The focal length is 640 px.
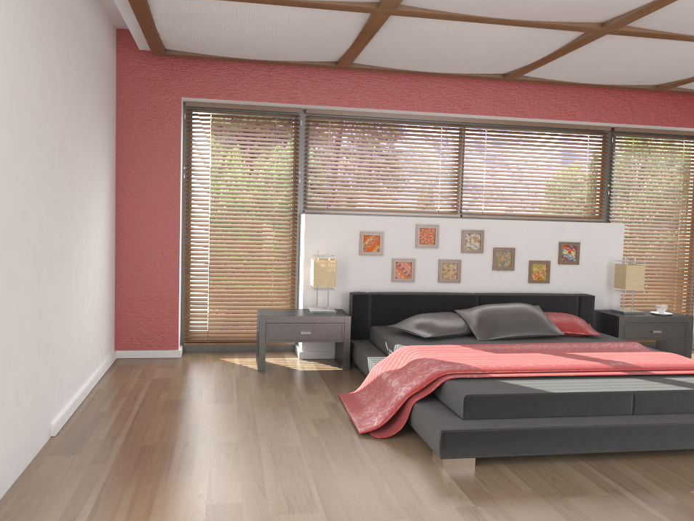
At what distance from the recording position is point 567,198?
604 centimetres

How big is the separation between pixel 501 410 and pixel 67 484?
79.6 inches

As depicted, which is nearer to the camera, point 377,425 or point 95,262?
point 377,425

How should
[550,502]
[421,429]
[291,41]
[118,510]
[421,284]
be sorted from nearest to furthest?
[118,510] → [550,502] → [421,429] → [291,41] → [421,284]

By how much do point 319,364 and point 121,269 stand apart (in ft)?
5.78

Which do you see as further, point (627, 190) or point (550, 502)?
point (627, 190)

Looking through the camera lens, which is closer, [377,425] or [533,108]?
[377,425]

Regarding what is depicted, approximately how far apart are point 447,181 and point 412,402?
286 centimetres

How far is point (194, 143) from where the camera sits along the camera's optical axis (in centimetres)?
534

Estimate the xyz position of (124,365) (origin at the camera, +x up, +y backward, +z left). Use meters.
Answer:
(-0.81, -4.89, 1.70)

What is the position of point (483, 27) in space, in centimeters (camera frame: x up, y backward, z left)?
(143, -395, -84)

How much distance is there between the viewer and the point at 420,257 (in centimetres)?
546

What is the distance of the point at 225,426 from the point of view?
353cm

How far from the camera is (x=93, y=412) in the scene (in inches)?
146

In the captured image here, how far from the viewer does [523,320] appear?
4813 mm

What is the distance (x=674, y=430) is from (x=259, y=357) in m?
2.80

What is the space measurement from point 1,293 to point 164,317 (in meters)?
2.70

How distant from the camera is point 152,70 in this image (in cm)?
506

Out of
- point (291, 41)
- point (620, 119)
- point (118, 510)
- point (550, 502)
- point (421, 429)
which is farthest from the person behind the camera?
point (620, 119)

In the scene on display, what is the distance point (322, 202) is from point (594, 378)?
280 cm

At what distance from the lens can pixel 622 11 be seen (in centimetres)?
365

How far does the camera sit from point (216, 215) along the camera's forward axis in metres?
5.46

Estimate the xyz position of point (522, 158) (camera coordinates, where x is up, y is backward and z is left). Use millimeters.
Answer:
(938, -5935, -1619)
